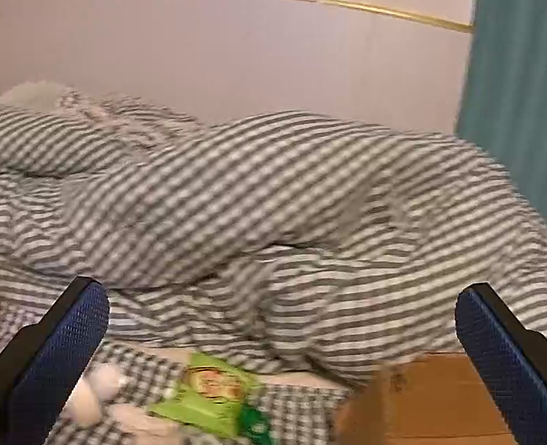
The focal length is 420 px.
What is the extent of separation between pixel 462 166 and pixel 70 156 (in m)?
0.659

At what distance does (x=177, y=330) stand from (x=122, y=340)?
9.1 centimetres

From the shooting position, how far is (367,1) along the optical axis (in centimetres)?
114.5

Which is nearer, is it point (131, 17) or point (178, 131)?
point (178, 131)

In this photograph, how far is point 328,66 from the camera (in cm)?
124.0

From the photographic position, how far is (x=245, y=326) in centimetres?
58.0

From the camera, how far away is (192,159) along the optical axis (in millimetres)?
509

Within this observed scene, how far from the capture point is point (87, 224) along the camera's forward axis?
52.6cm

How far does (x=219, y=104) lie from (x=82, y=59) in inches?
21.71

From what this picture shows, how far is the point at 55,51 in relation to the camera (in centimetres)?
131.8

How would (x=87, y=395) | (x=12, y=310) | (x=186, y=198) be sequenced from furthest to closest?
(x=12, y=310) → (x=186, y=198) → (x=87, y=395)

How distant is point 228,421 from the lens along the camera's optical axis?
0.462 m

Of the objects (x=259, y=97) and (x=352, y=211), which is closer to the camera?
(x=352, y=211)

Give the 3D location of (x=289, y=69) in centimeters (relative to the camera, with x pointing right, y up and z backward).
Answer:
(5.1, 48.0, -126.0)

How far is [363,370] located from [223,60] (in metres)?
1.078

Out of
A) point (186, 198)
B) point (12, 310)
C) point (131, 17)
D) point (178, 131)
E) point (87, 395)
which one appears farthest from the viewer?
point (131, 17)

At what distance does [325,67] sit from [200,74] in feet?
1.342

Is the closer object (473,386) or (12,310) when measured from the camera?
(473,386)

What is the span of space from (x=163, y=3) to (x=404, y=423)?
1336mm

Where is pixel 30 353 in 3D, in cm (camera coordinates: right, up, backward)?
(-5.2, -3.0, -7.7)

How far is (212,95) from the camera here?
52.01 inches

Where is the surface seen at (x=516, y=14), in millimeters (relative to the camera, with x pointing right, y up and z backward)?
(832, 675, -1115)

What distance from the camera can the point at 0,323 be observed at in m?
0.565
